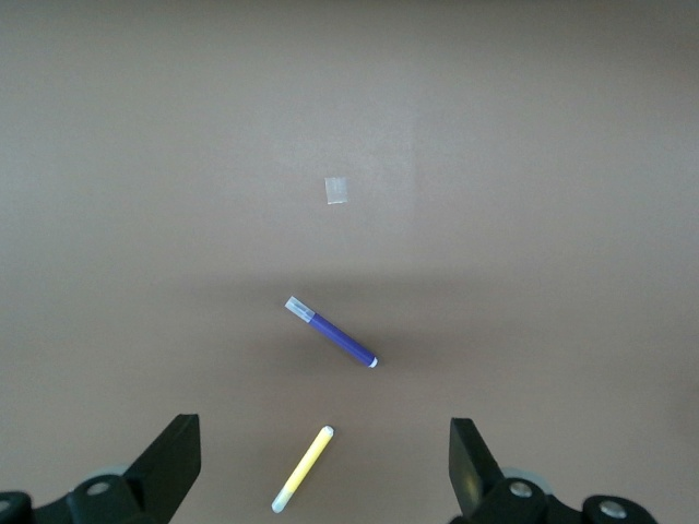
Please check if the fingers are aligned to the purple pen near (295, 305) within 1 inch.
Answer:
No.
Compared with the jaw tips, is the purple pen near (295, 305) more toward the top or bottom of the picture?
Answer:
Top.
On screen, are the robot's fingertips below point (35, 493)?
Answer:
No.
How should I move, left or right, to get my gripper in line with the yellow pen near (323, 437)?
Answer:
Left.
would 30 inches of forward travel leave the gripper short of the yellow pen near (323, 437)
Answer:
No.
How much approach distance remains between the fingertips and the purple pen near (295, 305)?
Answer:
0.349 metres.
